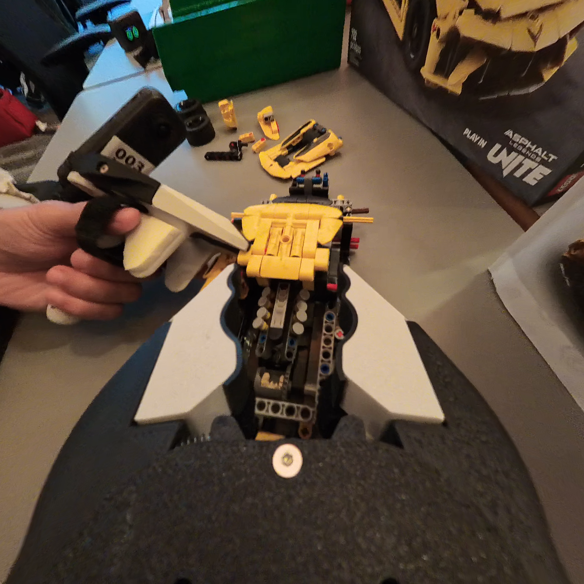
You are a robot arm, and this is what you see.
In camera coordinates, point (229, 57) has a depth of 37.6 cm.
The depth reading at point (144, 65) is 55.5 cm.
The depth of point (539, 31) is 17.5 cm.
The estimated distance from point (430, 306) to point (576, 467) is 11.3 cm.
